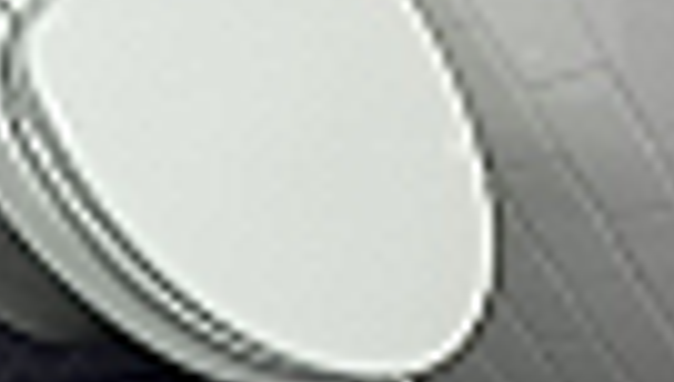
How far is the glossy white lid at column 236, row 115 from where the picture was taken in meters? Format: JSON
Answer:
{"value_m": 0.653}
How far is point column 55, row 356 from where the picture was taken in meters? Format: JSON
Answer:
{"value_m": 1.011}
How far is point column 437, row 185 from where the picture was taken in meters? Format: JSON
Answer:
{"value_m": 0.791}
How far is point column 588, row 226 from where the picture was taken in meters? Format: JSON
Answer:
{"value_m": 0.917}
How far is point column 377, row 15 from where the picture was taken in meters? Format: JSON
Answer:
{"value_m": 0.778}
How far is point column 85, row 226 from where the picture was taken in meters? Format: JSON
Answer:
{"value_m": 0.579}
